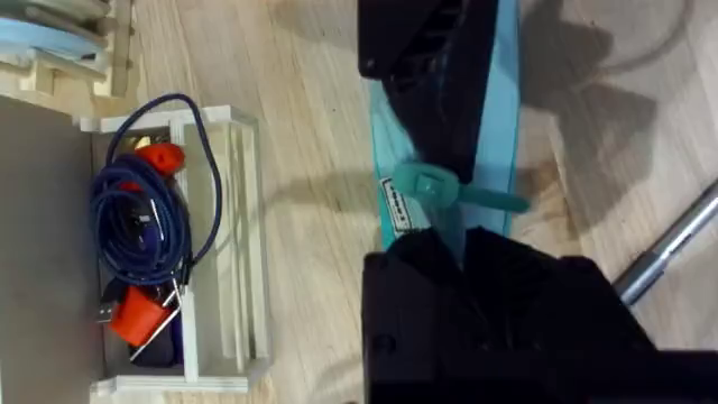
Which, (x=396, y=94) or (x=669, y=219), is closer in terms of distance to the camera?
(x=396, y=94)

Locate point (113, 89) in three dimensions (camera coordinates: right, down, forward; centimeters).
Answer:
(-18.1, -8.7, 30.6)

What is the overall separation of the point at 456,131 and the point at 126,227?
232 millimetres

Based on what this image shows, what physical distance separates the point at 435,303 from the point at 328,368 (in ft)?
0.59

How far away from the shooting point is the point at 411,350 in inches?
4.86

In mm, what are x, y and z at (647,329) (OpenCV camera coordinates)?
(181, 76, 253)

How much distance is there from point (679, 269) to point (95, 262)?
370mm

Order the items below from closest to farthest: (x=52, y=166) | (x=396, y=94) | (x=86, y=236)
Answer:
(x=396, y=94) < (x=52, y=166) < (x=86, y=236)

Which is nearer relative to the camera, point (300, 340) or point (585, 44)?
point (585, 44)

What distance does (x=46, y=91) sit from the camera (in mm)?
323

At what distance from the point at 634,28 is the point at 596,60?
2.8 centimetres

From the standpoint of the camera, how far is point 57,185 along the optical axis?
0.24 metres

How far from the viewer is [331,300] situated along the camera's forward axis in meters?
0.29

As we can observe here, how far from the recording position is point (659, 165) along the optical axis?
25.1 centimetres

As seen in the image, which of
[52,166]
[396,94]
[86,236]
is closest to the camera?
[396,94]

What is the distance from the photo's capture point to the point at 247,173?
292 mm

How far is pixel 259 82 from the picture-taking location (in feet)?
0.98

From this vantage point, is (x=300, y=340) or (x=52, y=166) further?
(x=300, y=340)

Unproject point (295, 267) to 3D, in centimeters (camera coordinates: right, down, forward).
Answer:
(-4.3, 4.4, 29.5)

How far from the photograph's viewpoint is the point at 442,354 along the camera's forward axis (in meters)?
0.12

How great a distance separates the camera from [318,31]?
28.9 cm

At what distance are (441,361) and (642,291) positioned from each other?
0.20 metres

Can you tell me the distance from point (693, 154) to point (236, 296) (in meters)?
0.31
